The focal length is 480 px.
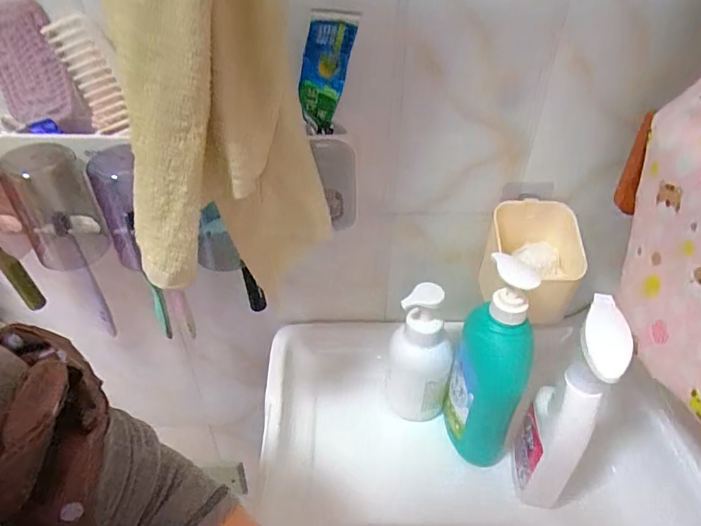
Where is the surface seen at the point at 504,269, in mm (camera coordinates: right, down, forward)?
(145, 6, 448)

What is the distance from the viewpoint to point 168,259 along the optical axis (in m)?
0.371

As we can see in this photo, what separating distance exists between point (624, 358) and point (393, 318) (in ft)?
1.170

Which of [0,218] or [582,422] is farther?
[0,218]

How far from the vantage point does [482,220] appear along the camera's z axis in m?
0.611

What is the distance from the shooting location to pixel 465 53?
15.42 inches

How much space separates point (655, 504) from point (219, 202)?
1.809ft

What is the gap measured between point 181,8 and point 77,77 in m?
0.237

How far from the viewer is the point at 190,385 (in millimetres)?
835

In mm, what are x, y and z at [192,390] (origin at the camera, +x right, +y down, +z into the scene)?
(-279, 226, 842)

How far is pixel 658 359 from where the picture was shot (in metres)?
0.423

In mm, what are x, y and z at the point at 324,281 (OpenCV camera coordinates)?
(-37, 25, 664)

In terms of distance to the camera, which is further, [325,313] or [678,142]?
[325,313]

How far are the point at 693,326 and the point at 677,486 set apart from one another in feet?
0.797

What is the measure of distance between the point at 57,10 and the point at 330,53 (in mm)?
276

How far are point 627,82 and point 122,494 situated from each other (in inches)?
24.92

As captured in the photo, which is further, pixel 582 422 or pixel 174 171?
pixel 582 422

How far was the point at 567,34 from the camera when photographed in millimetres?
430

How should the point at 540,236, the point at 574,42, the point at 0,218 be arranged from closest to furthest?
the point at 574,42, the point at 0,218, the point at 540,236

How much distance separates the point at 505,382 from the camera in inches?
21.27

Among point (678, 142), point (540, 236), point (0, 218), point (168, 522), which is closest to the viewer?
point (168, 522)

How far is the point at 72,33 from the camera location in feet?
1.480

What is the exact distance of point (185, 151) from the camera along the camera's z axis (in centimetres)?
33.3
